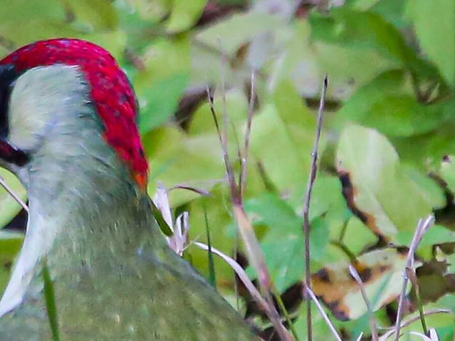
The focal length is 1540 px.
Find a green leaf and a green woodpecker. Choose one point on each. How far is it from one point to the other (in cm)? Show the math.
Green leaf: at (367, 37), depth ~ 45.1 cm
Green woodpecker: at (102, 285), depth ~ 38.7 cm
Difference in the image plane ~ 10.4 cm
Depth difference = 45.1 - 38.7 = 6.4 cm
Distance = sqrt(difference in the image plane**2 + depth difference**2) = sqrt(10.4**2 + 6.4**2) = 12.2 cm
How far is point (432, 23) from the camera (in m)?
0.418
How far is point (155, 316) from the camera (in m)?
0.378
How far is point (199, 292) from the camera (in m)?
0.390
